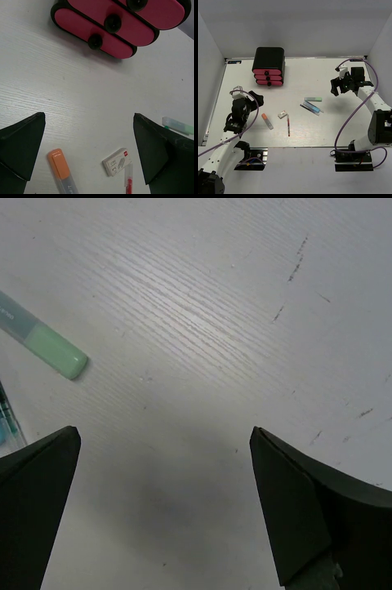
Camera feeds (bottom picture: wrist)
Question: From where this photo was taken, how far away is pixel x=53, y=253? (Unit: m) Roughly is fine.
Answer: Approximately 0.25 meters.

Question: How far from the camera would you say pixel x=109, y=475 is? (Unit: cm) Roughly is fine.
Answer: Its depth is about 26 centimeters.

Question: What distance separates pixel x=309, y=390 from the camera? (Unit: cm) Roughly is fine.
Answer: It's roughly 26 centimeters from the lens.

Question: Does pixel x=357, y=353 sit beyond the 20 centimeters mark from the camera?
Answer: Yes

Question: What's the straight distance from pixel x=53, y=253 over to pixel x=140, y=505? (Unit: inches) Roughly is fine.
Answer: ~8 inches

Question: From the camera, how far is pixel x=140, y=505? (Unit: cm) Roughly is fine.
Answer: Its depth is about 26 centimeters.

